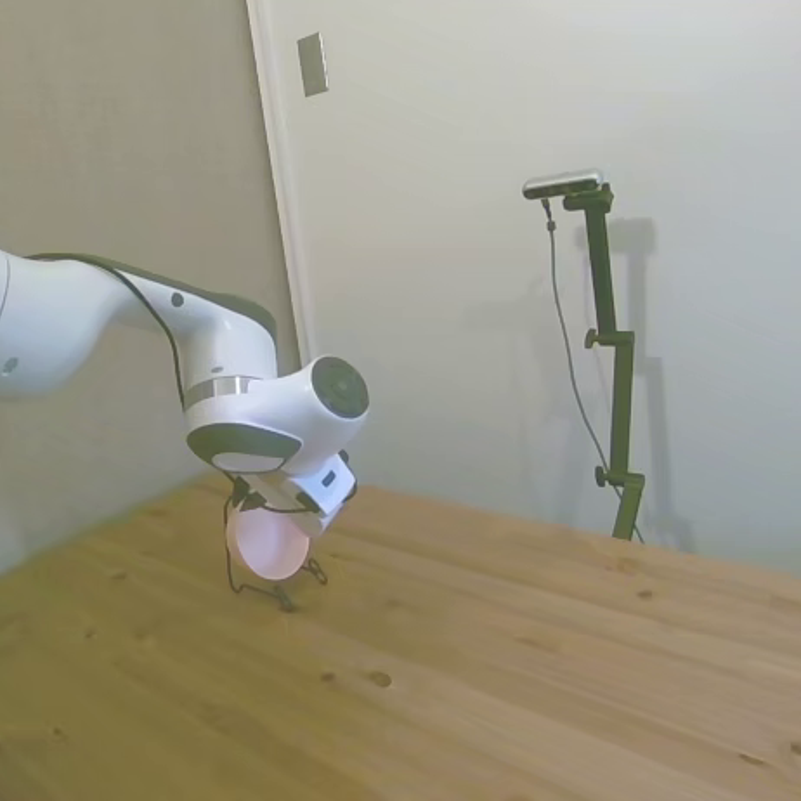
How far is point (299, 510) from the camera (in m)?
0.819
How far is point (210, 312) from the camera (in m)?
0.674
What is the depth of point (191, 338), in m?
0.685
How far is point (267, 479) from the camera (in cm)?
76.4
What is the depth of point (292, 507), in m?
0.823
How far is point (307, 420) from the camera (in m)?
0.650
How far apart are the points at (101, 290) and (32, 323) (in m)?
0.087
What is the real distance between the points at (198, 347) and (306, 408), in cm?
12.8
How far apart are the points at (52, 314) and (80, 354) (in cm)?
3.9
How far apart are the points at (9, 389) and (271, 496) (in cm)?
39.9
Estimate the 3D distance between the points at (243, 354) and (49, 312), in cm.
21.2
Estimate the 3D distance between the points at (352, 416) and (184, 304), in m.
0.193
